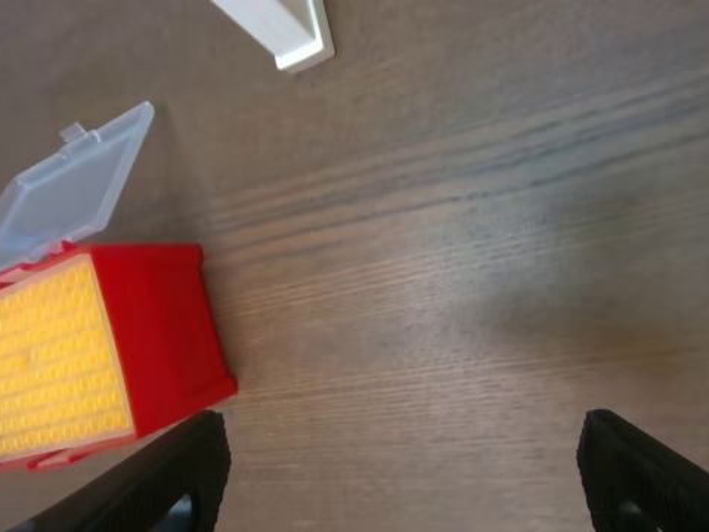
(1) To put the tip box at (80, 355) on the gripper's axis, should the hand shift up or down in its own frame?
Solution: down
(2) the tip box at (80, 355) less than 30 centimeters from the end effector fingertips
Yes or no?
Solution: yes
